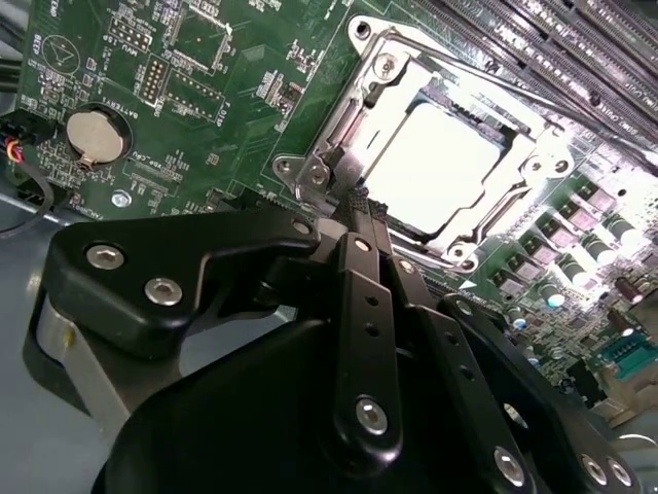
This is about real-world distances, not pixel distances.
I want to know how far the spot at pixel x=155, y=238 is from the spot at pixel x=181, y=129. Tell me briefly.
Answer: Approximately 8.3 centimeters.
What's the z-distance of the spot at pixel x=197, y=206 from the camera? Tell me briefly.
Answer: About 17.0 centimeters from the camera.
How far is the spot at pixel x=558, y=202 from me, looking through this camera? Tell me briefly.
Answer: About 16.9 centimeters from the camera.
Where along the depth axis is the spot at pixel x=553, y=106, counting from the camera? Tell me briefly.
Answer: Approximately 14.6 centimeters.
